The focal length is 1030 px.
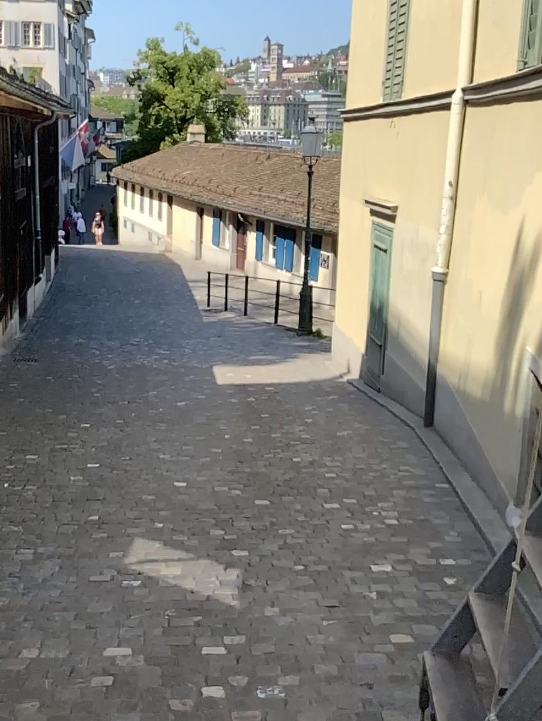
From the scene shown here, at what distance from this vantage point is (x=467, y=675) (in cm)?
311

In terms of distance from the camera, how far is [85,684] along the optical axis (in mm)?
3440

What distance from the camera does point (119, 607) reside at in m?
4.20

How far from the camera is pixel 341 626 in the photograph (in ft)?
13.2

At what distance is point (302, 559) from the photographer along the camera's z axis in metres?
4.86

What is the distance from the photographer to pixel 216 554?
493 centimetres
